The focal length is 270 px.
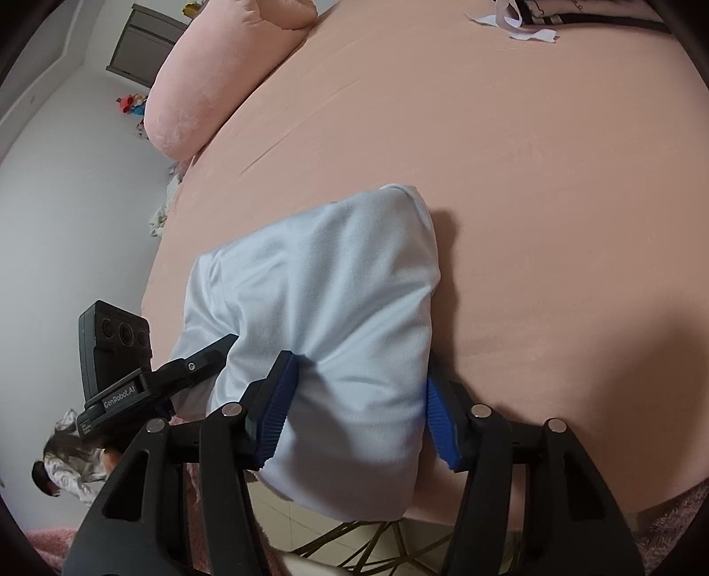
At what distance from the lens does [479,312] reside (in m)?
0.094

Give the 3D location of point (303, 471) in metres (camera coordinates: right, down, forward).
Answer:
(-0.021, 0.074, 0.095)

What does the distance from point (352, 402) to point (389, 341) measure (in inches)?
1.09

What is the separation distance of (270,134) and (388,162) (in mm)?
247

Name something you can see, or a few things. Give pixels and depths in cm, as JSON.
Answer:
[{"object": "pink pillow", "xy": [212, 79], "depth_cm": 59.1}]

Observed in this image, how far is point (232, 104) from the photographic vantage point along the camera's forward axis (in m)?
0.708

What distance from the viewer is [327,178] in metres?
0.181

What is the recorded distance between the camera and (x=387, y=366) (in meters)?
0.099

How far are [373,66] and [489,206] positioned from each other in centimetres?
21.2

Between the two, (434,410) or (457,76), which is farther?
(457,76)

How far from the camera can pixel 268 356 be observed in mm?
117

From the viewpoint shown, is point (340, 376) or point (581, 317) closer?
point (581, 317)

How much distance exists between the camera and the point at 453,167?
115 mm

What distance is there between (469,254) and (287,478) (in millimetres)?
119

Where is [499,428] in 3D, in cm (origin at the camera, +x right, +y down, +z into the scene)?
(4.3, 4.0, 6.6)

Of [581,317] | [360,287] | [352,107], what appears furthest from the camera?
[352,107]

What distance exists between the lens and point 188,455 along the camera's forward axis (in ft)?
0.198

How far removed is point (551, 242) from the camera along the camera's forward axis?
0.079 meters
